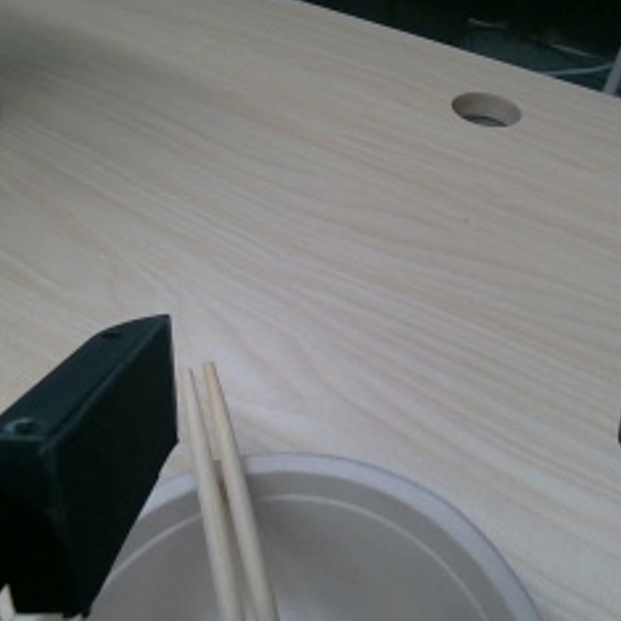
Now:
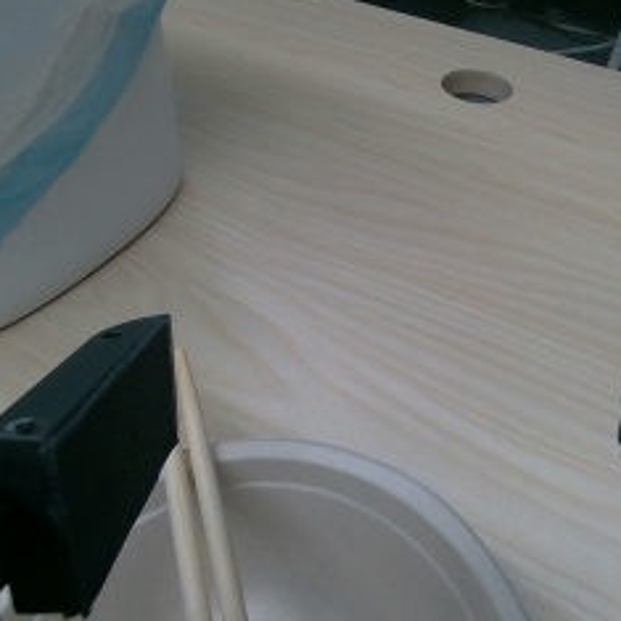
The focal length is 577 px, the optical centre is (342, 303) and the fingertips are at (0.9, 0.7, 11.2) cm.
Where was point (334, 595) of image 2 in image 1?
[358, 607]
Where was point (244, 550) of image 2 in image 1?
[274, 560]
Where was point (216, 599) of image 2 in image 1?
[249, 604]
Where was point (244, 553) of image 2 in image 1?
[274, 562]
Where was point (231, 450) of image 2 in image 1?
[260, 463]
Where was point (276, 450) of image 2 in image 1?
[304, 465]
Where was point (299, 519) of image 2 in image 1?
[328, 532]
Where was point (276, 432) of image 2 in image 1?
[296, 445]
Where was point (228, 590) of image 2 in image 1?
[261, 596]
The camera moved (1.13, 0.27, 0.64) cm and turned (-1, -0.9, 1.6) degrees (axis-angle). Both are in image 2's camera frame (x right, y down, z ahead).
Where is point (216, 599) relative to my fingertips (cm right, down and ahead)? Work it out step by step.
In image 1: (249, 604)
Lens distortion: small
Without the rotation = (249, 604) rotated by (1, 0.9, -1.6) degrees = (267, 593)
Shift in x = 267 − 216 = 51 px
Pixels from centre = 267 − 342 = -75 px
Depth = (focal length × move right − pixels from centre × move ahead) ÷ shift = (577 × 1.13 − (-75) × 0.64) ÷ 51 = (652.01 − (-48)) ÷ 51 = 700.01 ÷ 51 = 13.7 cm
Right of the camera = (x − centre x) × depth ÷ focal length = (216 − 342) × 13.7 ÷ 577 = -3.0 cm
Down from the camera = (y − centre y) × depth ÷ focal length = (599 − 303) × 13.7 ÷ 577 = 7.0 cm
From the fingertips = (right, down, depth) − fingertips = (-3.0, 7.0, 13.7) − (0.9, 0.7, 11.2) = (-3.9, 6.3, 2.5) cm
Between the fingers? no
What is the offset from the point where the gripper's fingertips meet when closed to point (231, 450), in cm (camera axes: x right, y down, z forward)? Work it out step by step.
In image 1: (260, 463)
Lens distortion: small
Without the rotation = (260, 463) rotated by (1, 0.9, -1.6) degrees = (274, 454)
Shift in x = 274 − 231 = 43 px
Pixels from centre = 274 − 342 = -68 px
Depth = (focal length × move right − pixels from centre × move ahead) ÷ shift = (577 × 1.13 − (-68) × 0.64) ÷ 43 = (652.01 − (-43.52)) ÷ 43 = 695.53 ÷ 43 = 16.2 cm
Right of the camera = (x − centre x) × depth ÷ focal length = (231 − 342) × 16.2 ÷ 577 = -3.1 cm
Down from the camera = (y − centre y) × depth ÷ focal length = (450 − 303) × 16.2 ÷ 577 = 4.1 cm
From the fingertips = (right, down, depth) − fingertips = (-3.1, 4.1, 16.2) − (0.9, 0.7, 11.2) = (-4.0, 3.4, 5.0) cm
Between the fingers? no
